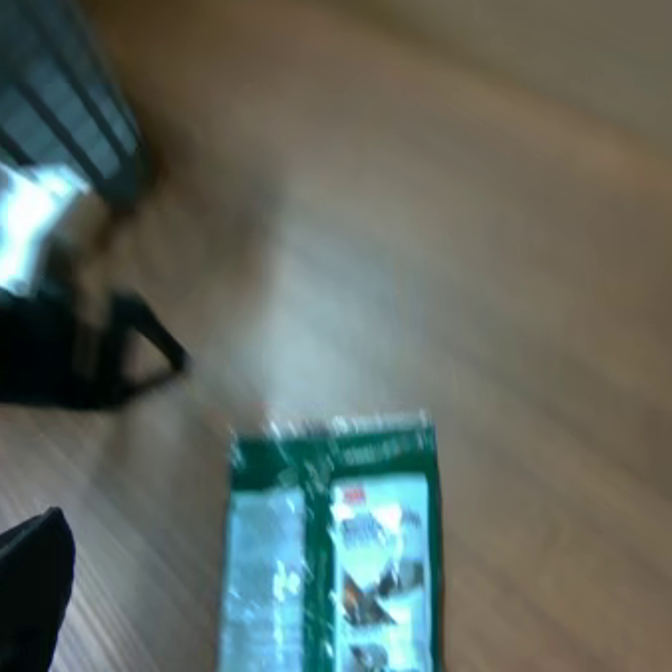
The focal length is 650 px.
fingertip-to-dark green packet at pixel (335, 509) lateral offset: left: 3 centimetres
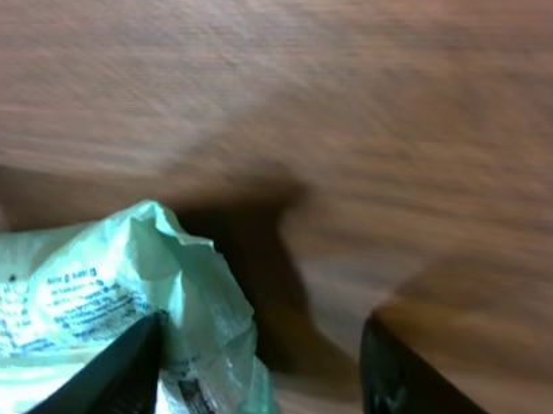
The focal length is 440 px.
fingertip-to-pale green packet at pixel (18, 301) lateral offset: left: 6 centimetres
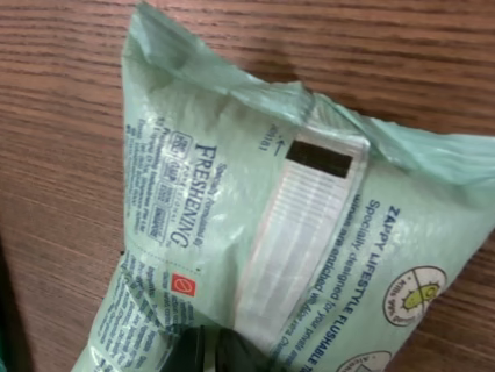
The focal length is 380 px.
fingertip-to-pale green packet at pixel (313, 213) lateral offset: right: 2 centimetres
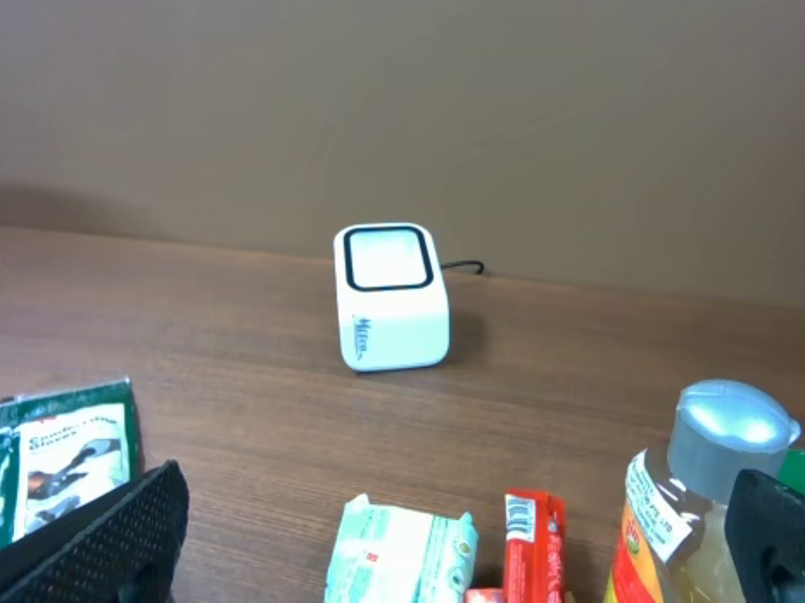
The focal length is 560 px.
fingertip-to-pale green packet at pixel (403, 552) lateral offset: left: 3 centimetres
